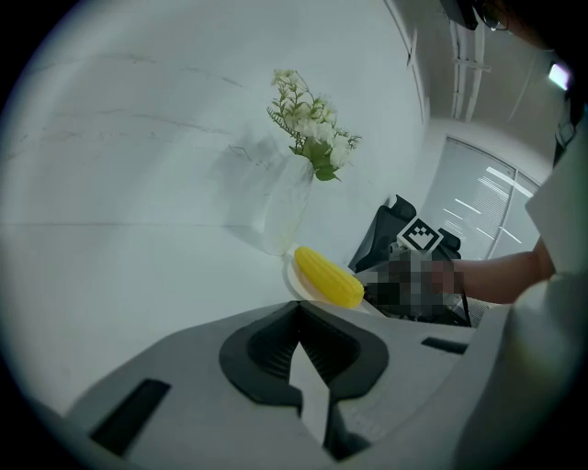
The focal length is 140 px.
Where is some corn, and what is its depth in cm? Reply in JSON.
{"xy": [337, 285], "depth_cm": 20.6}
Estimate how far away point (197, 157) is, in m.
0.22
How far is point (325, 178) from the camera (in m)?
0.25
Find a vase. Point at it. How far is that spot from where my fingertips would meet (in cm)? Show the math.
Where the fingertips would meet: pixel (304, 298), depth ≈ 11.0 cm
Vase: pixel (288, 199), depth ≈ 25.1 cm
Ahead = object depth - fingertip depth = 25.1 - 11.0 = 14.1 cm
Right of the fingertips ≈ -1.9 cm
Down from the fingertips ≈ -11.9 cm
Straight-line distance = sqrt(ahead^2 + right^2 + down^2) = sqrt(14.1^2 + (-1.9)^2 + (-11.9)^2) = 18.5 cm
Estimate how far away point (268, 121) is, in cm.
26.5
